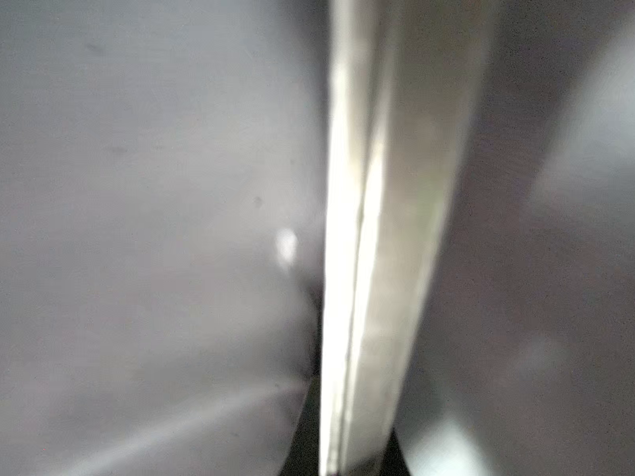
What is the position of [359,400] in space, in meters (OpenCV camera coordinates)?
(0.012, 0.041, 0.071)

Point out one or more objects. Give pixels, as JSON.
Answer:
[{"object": "laptop", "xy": [373, 247]}]

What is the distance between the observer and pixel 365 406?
73mm

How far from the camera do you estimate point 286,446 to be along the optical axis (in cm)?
17.5

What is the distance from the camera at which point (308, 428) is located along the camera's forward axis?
70 millimetres

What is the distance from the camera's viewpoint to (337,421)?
0.243 feet

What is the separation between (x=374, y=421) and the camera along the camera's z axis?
2.72 inches

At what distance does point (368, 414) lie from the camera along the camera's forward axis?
70 millimetres

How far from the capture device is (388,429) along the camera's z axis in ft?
0.225

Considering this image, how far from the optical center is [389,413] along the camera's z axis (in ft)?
0.236
